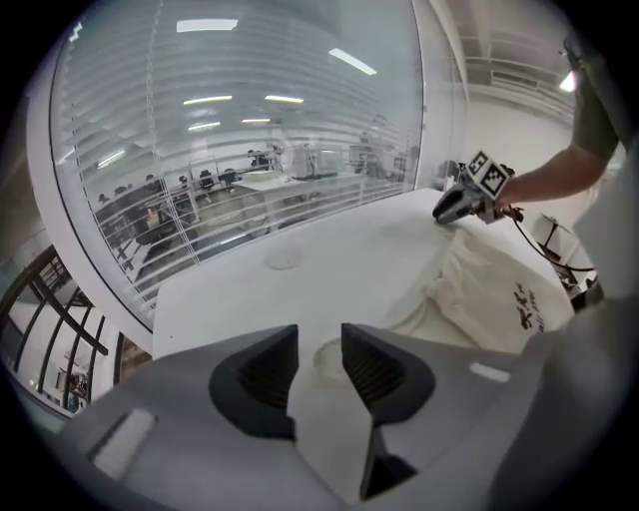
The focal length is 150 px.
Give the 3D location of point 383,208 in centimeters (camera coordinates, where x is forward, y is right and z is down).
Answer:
(40.8, 18.1, -13.3)

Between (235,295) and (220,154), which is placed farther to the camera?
(220,154)

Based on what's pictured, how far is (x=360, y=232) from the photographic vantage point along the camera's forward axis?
0.946ft

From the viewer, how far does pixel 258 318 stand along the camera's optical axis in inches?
5.50

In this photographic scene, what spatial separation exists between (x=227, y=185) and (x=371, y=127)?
1.383ft

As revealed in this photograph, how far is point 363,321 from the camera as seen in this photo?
13.8cm

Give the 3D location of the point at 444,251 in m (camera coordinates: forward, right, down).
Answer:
(0.237, 0.232, -0.005)

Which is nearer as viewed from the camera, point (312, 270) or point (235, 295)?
point (235, 295)

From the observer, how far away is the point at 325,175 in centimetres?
32.4

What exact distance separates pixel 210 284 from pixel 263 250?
0.097m

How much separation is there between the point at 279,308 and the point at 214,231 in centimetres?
17.9

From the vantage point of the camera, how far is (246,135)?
196 mm

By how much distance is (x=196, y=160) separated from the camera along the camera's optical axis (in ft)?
0.544

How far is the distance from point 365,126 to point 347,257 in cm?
39.1

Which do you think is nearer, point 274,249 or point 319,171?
point 274,249

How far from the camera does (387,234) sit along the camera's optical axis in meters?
0.284

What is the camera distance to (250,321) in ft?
0.446
